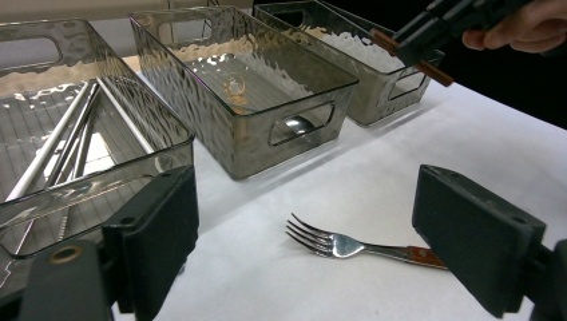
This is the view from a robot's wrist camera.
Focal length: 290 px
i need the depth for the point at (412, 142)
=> 36.9 centimetres
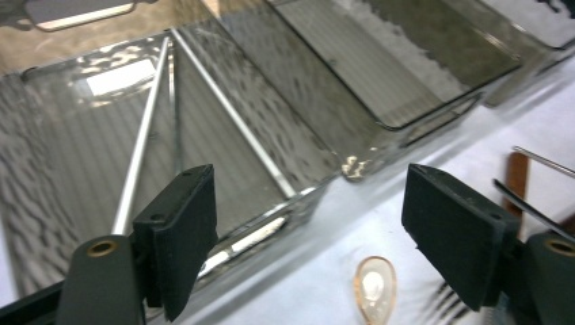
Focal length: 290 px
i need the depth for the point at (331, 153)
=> 16.6 centimetres
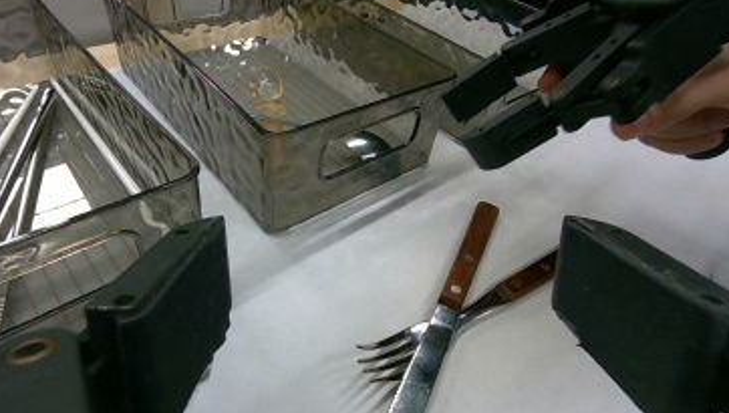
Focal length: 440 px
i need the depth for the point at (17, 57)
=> 33.3 centimetres
